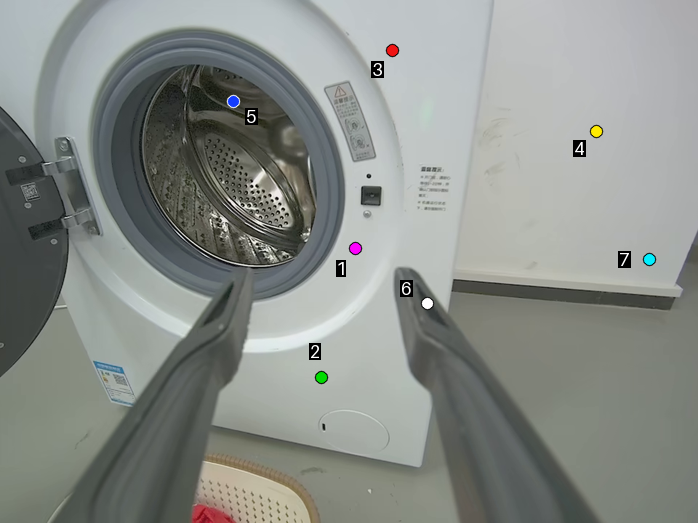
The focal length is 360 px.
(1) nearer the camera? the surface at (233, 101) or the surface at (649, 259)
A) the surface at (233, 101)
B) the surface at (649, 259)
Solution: A
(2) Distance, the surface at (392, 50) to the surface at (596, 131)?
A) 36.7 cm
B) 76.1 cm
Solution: B
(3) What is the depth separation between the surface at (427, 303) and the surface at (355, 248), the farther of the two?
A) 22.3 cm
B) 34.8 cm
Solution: B
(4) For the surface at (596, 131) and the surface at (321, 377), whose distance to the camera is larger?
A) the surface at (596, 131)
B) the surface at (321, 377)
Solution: A
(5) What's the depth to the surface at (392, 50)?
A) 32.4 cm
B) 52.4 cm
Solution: A
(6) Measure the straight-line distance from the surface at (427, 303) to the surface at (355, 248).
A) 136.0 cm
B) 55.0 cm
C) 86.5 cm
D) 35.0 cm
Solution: D
